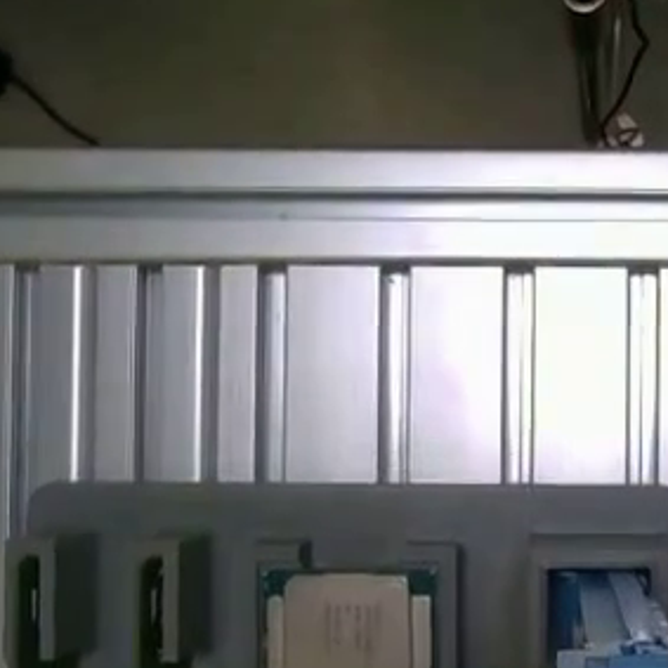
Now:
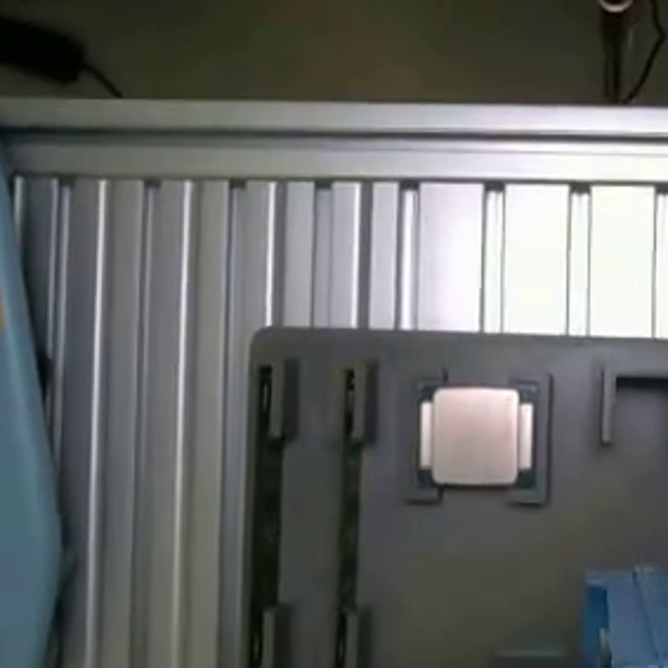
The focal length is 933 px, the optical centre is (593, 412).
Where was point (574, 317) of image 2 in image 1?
[512, 456]
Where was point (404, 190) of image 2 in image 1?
[266, 275]
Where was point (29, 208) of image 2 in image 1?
out of view
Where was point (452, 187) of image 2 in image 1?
[334, 271]
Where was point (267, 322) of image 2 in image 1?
[71, 468]
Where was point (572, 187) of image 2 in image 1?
[507, 268]
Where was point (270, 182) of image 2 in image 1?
[74, 267]
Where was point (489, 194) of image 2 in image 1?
[389, 280]
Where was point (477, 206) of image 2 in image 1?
[372, 297]
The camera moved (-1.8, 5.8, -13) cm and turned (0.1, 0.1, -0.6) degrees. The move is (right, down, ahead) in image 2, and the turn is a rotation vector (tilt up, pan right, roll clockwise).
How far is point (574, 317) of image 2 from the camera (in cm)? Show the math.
In image 1: (512, 456)
Lens distortion: small
With the camera's turn undone = (512, 456) rotated by (-0.1, -0.1, 0.6) degrees = (510, 457)
Disparity in y = 457 − 317 = 140 px
Pixels from centre = 457 − 412 = 45 px
Depth = (focal length × move down − pixels from centre × move ahead) / disparity = (933 × 5.8 − 45 × (-13)) / 140 = (5411.4 − (-585)) / 140 = 5996.4 / 140 = 42.8 cm
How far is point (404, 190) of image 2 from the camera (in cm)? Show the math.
In image 1: (266, 275)
Lens distortion: small
With the camera's turn undone = (266, 275) rotated by (-0.1, -0.1, 0.6) degrees = (266, 273)
Disparity in x = 266 − 404 = -138 px
Pixels from centre = 266 − 593 = -327 px
Depth = (focal length × move right − pixels from centre × move ahead) / disparity = (933 × (-1.8) − (-327) × (-13)) / (-138) = (-1679.4 − 4251) / (-138) = -5930.4 / (-138) = 43.0 cm
